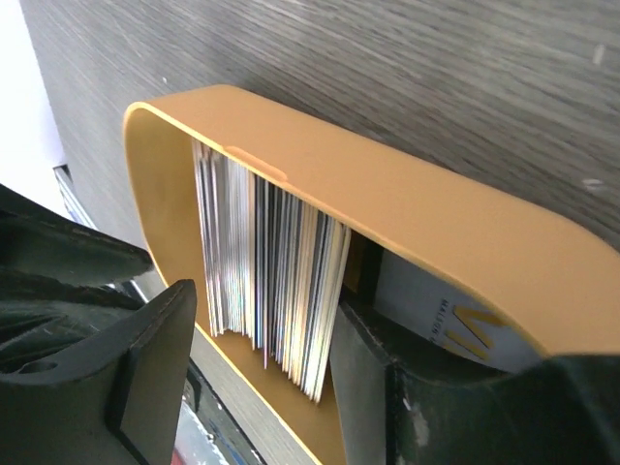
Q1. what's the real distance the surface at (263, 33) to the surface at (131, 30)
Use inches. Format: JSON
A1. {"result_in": 4.6}

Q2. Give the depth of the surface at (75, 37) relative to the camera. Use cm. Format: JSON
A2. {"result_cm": 29.6}

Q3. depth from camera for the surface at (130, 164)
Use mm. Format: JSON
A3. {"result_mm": 174}

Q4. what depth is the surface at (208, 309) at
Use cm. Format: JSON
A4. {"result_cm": 19.2}

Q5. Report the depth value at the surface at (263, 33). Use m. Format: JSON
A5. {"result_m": 0.146}

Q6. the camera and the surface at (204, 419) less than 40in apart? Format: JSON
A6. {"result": true}

